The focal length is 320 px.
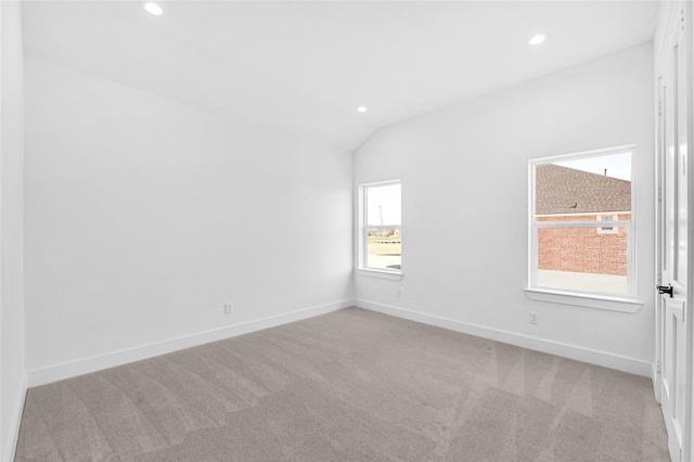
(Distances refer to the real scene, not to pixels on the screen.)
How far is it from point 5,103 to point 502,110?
4.10m

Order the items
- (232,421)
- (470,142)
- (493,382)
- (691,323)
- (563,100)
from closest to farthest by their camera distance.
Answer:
(691,323) → (232,421) → (493,382) → (563,100) → (470,142)

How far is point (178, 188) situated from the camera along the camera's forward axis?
3.42 meters

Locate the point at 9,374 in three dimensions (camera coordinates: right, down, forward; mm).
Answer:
(-1936, 823, 1824)

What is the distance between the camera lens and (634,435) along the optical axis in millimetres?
1940

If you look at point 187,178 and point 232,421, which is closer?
point 232,421

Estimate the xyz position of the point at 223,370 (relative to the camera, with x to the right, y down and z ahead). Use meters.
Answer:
(-1.11, 1.26, 2.88)

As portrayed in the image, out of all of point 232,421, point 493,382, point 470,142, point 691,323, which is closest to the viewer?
point 691,323

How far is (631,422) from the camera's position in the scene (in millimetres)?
2068

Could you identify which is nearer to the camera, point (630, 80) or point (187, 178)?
point (630, 80)

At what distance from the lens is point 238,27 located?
98.7 inches

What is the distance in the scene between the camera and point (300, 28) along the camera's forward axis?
2.53 m

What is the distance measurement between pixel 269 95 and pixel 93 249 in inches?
92.3

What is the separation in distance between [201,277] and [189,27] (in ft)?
7.92

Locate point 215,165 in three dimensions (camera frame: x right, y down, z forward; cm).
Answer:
(-154, -77, 372)

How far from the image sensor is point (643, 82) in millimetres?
2713

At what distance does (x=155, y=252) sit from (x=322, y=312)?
2.47m

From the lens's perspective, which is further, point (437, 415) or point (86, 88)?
point (86, 88)

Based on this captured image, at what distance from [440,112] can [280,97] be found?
203 centimetres

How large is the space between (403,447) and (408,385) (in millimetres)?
762

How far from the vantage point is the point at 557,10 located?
2322 mm

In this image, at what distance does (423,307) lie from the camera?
14.2 feet

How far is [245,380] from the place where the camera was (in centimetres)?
269
